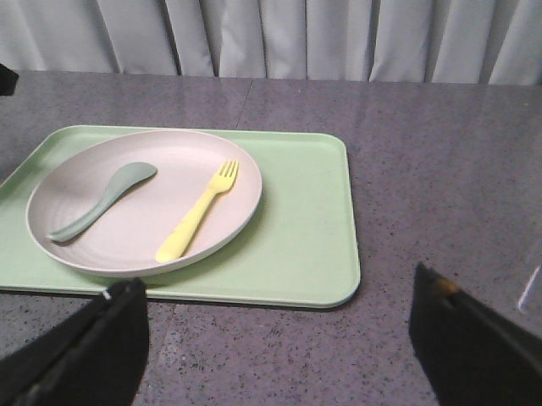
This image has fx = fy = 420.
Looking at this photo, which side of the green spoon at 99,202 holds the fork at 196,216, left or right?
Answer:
Right
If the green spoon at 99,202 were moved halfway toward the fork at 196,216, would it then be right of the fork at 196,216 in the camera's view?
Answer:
No
